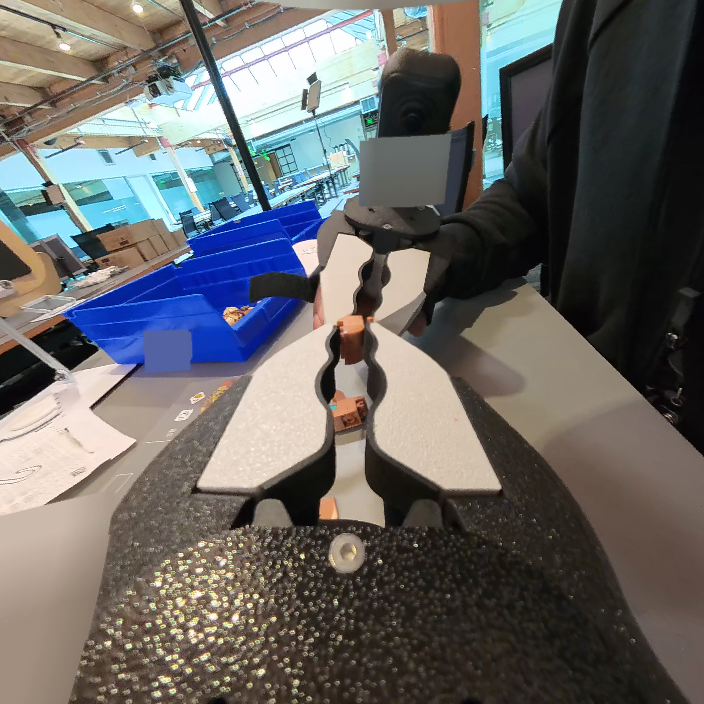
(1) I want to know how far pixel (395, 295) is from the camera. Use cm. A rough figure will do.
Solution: Approx. 17 cm.
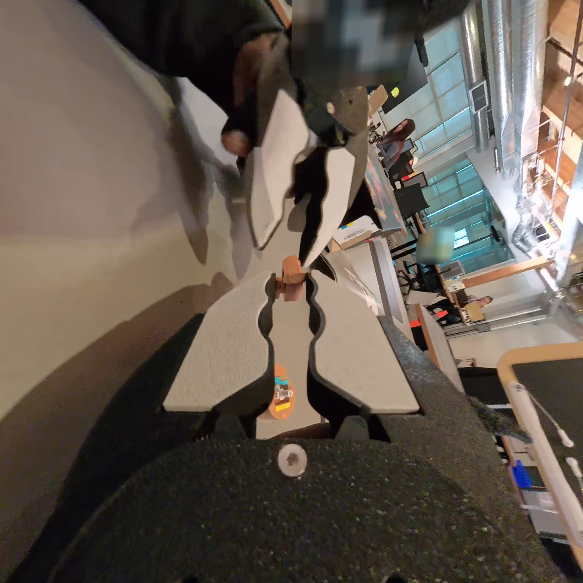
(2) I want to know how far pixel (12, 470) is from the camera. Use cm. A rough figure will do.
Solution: Approx. 9 cm.
